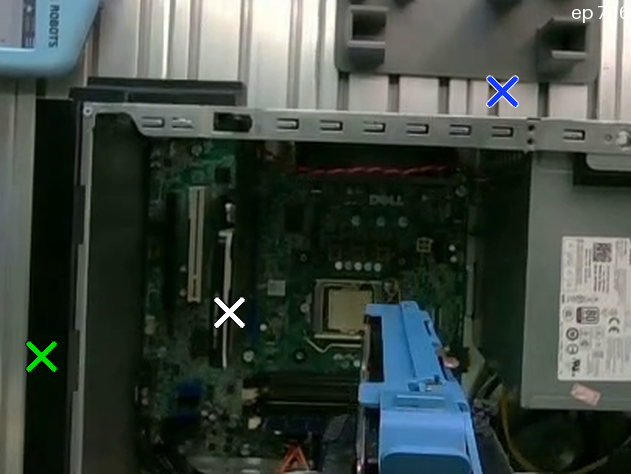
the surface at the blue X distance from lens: 18 inches.
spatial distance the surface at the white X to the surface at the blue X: 10 inches.
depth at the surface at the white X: 16 inches.
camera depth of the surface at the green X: 13 inches.
